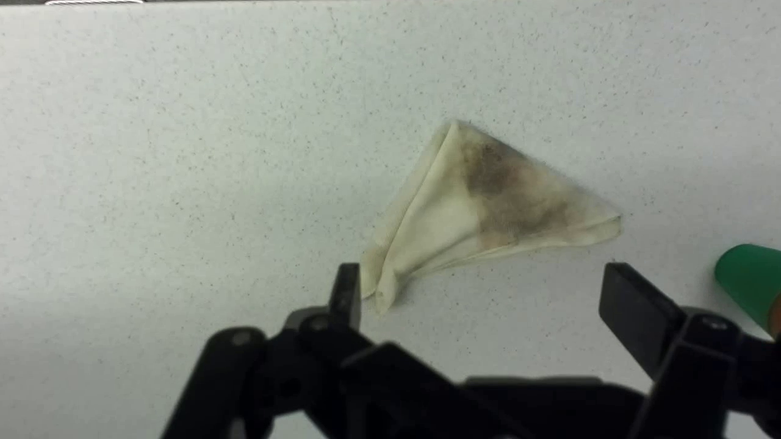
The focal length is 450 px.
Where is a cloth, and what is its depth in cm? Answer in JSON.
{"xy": [484, 205], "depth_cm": 39.7}
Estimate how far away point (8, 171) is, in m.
0.394
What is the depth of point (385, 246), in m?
0.426
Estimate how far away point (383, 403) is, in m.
0.086
